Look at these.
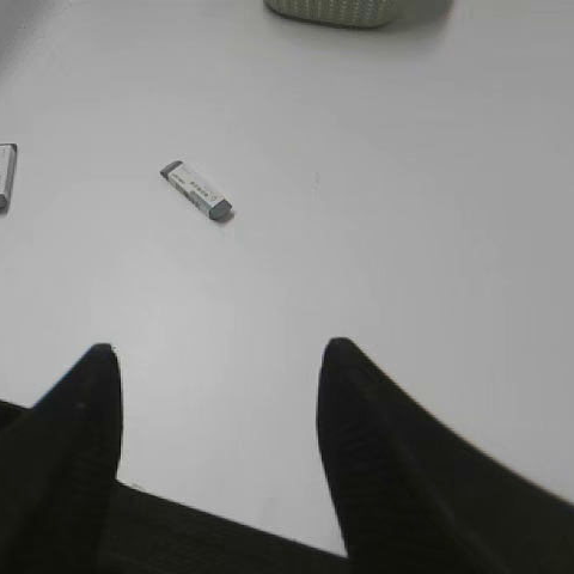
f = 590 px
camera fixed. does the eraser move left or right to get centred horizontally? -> Right
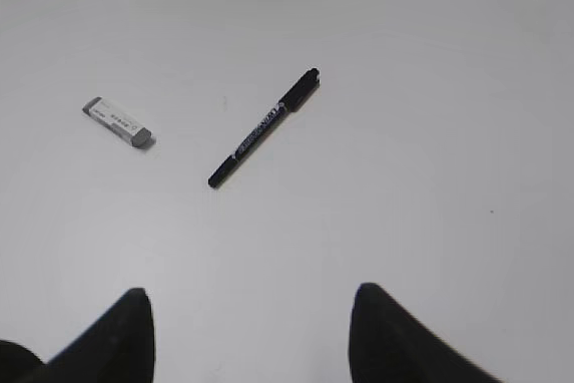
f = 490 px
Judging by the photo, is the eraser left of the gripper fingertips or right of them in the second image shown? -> Left
